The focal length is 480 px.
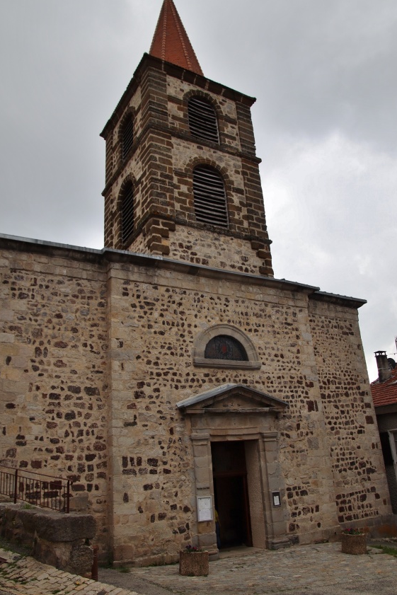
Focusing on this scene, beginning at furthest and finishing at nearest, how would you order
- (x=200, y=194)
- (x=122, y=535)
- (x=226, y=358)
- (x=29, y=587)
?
(x=200, y=194)
(x=226, y=358)
(x=122, y=535)
(x=29, y=587)

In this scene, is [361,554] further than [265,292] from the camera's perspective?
No

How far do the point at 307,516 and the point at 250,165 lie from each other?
32.8ft

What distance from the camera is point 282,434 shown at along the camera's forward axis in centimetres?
1142

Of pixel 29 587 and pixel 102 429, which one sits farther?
pixel 102 429

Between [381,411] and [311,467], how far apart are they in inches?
160

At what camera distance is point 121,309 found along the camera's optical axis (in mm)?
10186

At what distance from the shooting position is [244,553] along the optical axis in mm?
10065

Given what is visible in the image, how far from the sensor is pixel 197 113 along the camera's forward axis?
1460cm

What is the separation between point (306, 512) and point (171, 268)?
6.48m

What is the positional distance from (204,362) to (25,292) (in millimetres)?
4129

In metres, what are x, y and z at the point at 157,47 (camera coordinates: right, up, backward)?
(-1.40, 8.56, -16.18)

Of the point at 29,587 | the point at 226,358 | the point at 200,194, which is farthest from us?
the point at 200,194

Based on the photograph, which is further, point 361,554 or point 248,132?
point 248,132

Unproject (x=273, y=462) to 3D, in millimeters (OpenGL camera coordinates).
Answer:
(1716, -3771, -10970)

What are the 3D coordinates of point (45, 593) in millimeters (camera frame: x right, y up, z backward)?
(-1525, -2950, -4790)

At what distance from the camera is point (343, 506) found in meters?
12.1

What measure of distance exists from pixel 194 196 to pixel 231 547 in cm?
888

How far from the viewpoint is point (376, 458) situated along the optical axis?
43.5 ft

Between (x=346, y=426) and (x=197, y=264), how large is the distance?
6074mm

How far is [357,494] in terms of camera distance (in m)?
12.5

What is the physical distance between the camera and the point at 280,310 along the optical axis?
12678 millimetres

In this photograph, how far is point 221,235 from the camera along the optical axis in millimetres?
13177
